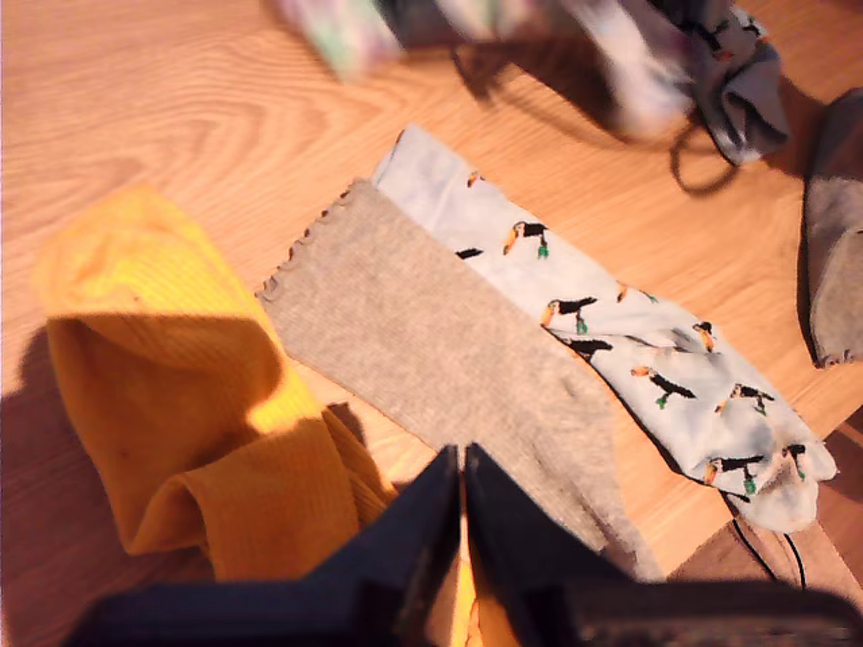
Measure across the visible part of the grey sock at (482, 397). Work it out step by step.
Real size: about 20.5 cm
Edges: (296, 239), (634, 526)
Apparent size = sqrt((634 - 296)^2 + (526 - 239)^2) = 443 px
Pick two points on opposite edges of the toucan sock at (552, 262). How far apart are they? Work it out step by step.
Real size: about 27.4 cm
Edges: (410, 128), (816, 513)
Apparent size = sqrt((816 - 410)^2 + (513 - 128)^2) = 560 px
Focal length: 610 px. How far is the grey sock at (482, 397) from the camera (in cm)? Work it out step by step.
Distance from the camera = focal length * real size / apparent size = 610 * 20.5 / 443 = 28.2 cm
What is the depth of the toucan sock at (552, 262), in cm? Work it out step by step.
Distance from the camera = focal length * real size / apparent size = 610 * 27.4 / 560 = 29.8 cm
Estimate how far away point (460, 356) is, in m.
0.272
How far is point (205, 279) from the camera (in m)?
0.232
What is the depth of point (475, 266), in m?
0.295
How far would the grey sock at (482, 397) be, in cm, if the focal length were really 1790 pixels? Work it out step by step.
Distance from the camera = focal length * real size / apparent size = 1790 * 20.5 / 443 = 82.8 cm
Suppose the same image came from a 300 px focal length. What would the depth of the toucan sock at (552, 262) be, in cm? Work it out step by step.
Distance from the camera = focal length * real size / apparent size = 300 * 27.4 / 560 = 14.7 cm
